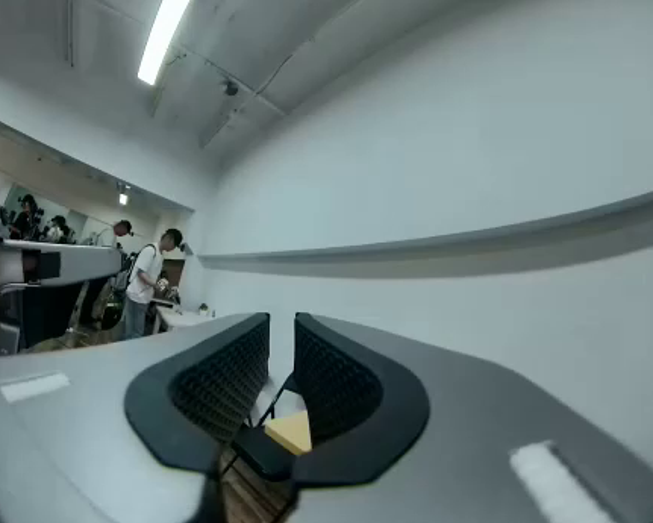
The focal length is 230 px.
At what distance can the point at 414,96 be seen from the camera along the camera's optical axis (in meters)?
1.104

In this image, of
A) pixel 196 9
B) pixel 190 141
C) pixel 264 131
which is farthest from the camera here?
pixel 190 141

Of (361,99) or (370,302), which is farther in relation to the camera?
(361,99)

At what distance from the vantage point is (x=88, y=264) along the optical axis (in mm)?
130

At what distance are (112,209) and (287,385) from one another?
713.2cm

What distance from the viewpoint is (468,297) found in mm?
954

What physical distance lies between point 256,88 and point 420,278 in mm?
2234

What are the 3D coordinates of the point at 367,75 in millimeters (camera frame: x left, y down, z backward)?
(-376, -1403, -1399)

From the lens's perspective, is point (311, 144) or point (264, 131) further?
point (264, 131)

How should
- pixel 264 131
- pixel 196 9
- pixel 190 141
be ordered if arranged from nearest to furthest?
pixel 196 9 < pixel 264 131 < pixel 190 141

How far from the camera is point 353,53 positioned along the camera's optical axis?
4.631 ft

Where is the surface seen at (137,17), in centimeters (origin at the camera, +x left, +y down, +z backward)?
(185.4, -235.5, -93.6)

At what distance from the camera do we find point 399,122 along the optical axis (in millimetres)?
1151

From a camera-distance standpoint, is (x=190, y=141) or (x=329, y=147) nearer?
(x=329, y=147)

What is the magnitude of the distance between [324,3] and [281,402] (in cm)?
293.2

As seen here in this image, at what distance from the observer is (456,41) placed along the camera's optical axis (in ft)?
3.039

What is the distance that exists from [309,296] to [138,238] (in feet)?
21.634

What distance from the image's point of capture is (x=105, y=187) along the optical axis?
453.1 centimetres

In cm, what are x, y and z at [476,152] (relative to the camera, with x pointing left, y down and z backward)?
(-67.4, -43.2, -85.4)

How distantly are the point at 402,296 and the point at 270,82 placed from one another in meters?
2.140

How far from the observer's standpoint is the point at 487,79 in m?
0.818

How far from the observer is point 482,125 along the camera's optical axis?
2.756 feet

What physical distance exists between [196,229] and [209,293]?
0.969 metres
